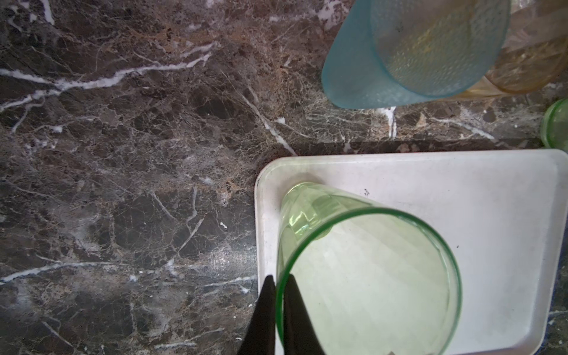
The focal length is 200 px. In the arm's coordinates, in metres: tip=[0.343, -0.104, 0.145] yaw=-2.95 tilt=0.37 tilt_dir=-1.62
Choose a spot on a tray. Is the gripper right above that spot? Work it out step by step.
Tray: at (492, 198)
Where the gripper would land: (266, 207)
Offset right in the picture ~ 0.278 m
Offset up in the picture ~ 0.002 m
Picture right, in the arm's axes = (cos(yaw), sin(yaw)) = (cos(-2.95), sin(-2.95)) = (-0.982, -0.190)
Picture up, in the arm's axes = (-sin(yaw), cos(yaw)) = (0.190, -0.982)
Move = offset right * picture right + offset up * picture up = 0.278 * (-0.982, -0.190) + 0.002 * (0.190, -0.982) = (-0.273, -0.055) m
New position = tip + move = (0.343, -0.104) + (-0.273, -0.055) = (0.070, -0.159) m
Length of the move = sqrt((-0.273)**2 + (-0.055)**2) = 0.278 m
Lined up (within 0.02 m)? 0.278 >= 0.02, so no
